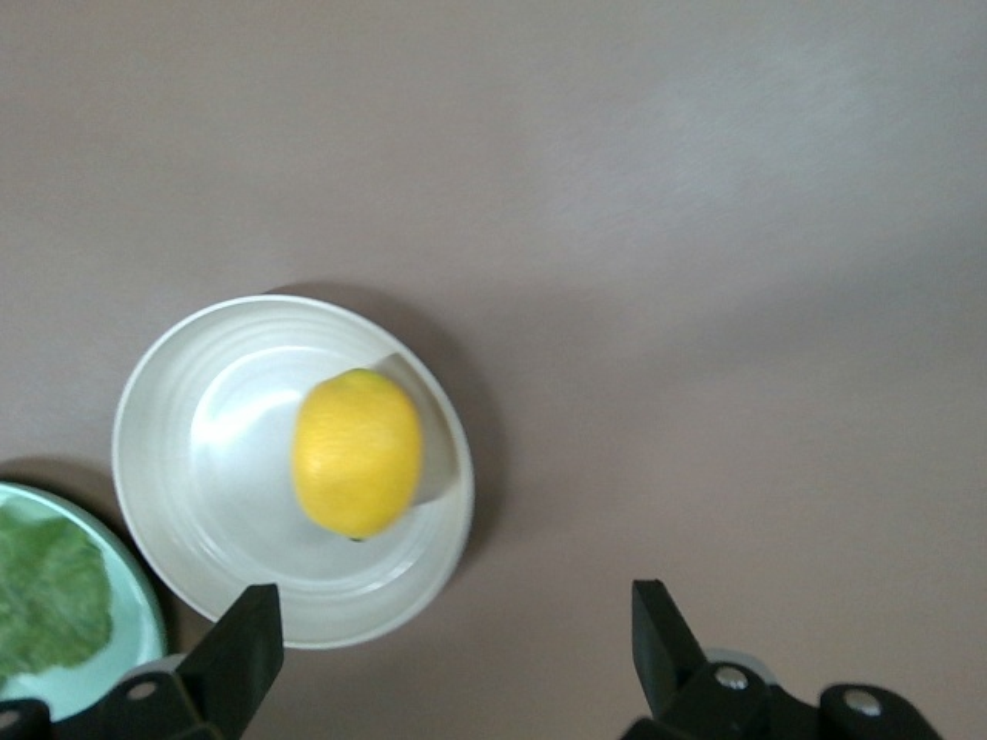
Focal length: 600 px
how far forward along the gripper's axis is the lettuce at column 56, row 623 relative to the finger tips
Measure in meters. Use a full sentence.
Moving straight along its axis, the tool tip reaches the level of the lettuce at column 56, row 623 after 0.183 m.
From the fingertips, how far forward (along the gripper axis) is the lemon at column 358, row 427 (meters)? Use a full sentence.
Only counting the approach direction, the lemon at column 358, row 427 is forward of the fingertip plane by 0.110 m.
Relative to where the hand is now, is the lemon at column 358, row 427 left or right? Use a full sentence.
In this image, the lemon at column 358, row 427 sits on the gripper's left.
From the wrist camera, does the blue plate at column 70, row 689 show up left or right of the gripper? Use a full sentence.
The side of the gripper that the blue plate at column 70, row 689 is on is the left.
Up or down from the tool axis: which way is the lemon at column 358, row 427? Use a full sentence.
In the tool frame, the vertical direction toward the lemon at column 358, row 427 is up.
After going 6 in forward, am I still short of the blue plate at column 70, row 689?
Yep
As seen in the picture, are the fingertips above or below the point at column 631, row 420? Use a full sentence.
In the picture, the fingertips are below the point at column 631, row 420.
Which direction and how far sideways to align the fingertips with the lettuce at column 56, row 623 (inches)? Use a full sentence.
To line the gripper up with the lettuce at column 56, row 623, it needs to move 10.0 in to the left.
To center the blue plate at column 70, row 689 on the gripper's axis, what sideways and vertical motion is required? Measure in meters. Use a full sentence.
To center the blue plate at column 70, row 689 on the tool axis, the gripper moves 0.252 m to the left and 0.160 m down.
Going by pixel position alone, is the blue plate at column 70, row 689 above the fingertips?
Nope.
